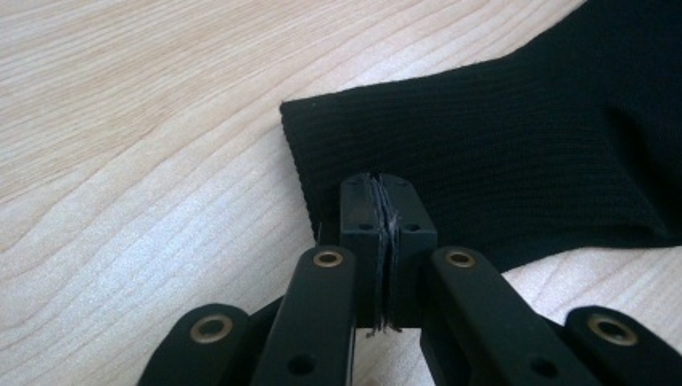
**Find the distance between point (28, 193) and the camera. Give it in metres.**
0.120 metres

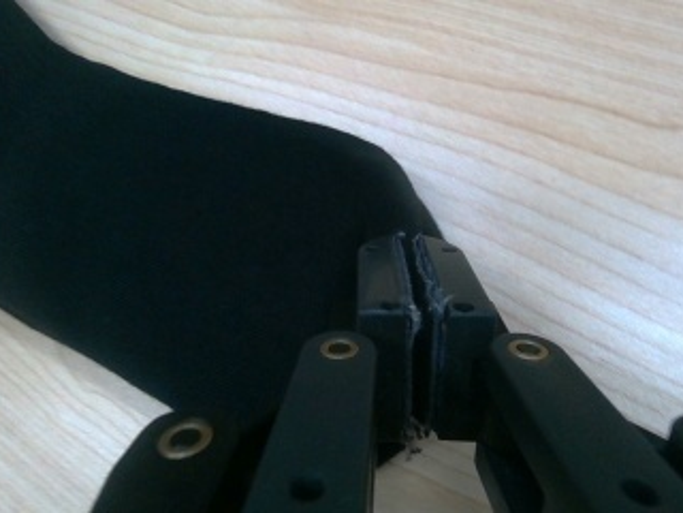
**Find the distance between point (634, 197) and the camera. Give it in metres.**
0.125 metres

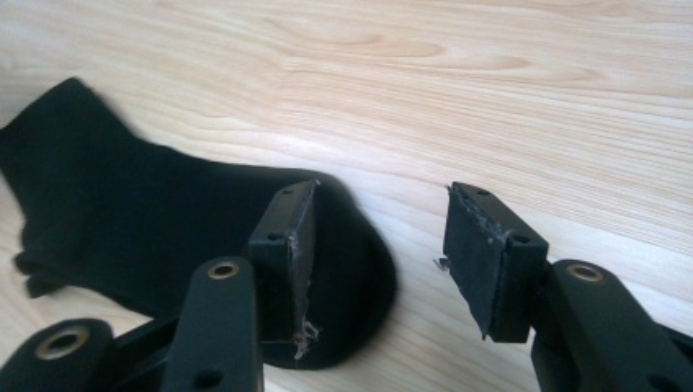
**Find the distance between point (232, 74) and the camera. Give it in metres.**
0.244 metres

